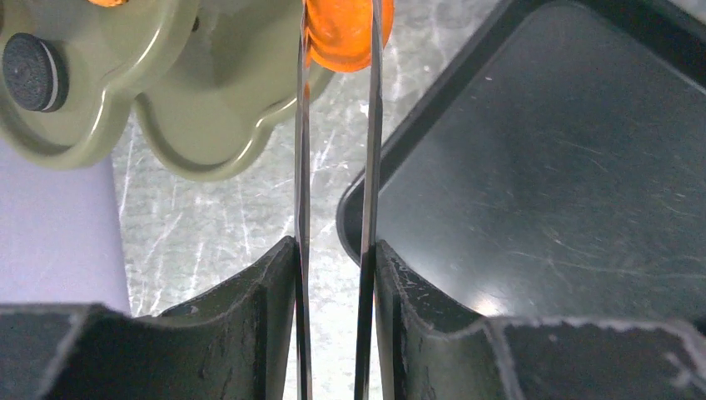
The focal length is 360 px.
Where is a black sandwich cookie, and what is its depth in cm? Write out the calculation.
Pixel: (35, 74)
Edge pixels: (35, 37), (35, 110)
Span in the image = 110 - 37 = 73 px
Real span: about 4.3 cm
Depth = focal length * real span / span in the image = 360 * 4.3 / 73 = 21.2 cm
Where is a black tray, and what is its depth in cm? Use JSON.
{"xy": [543, 214], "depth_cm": 24.4}
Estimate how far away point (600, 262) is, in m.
0.233
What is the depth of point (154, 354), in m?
0.045
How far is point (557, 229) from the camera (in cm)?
24.1
